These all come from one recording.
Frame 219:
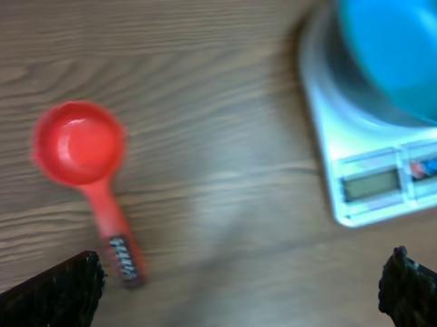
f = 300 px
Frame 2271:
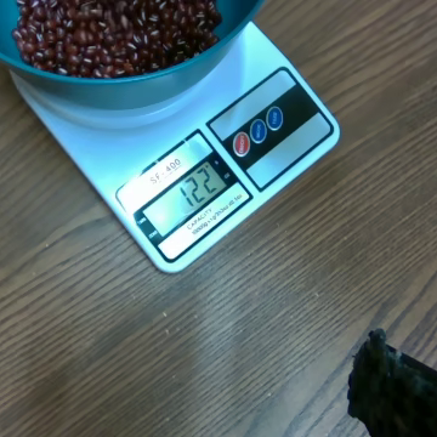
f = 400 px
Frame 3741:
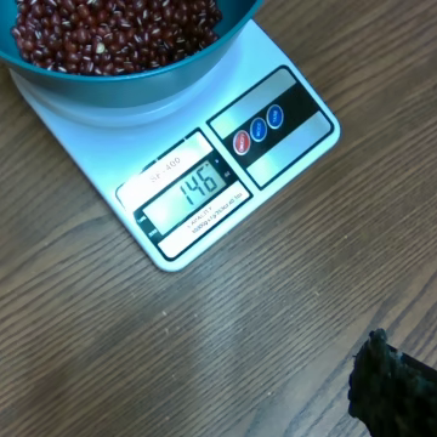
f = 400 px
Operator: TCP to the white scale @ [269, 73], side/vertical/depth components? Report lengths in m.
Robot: To land the fingertips on the white scale @ [269, 73], translate the gripper 0.062 m to the right, 0.045 m up and 0.203 m forward.
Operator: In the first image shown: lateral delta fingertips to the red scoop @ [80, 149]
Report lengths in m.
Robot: I need to move sideways to line up with the red scoop @ [80, 149], and the move is 0.136 m to the left.
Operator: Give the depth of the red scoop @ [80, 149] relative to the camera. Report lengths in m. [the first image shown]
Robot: Measured from the camera, the red scoop @ [80, 149] is 0.240 m away.
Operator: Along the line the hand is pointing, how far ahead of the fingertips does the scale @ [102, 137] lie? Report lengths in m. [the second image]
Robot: Along the gripper's pointing direction, the scale @ [102, 137] lies ahead of the fingertips by 0.172 m.
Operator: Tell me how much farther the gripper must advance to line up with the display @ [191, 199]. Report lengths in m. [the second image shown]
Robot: Looking down the gripper's axis, the fingertips are behind the display @ [191, 199] by 0.155 m.
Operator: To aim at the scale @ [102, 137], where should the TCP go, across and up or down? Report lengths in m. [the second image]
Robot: To line the gripper up with the scale @ [102, 137], it should move 0.044 m to the left and 0.010 m up.
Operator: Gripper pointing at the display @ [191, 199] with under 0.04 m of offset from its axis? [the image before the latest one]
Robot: Yes.
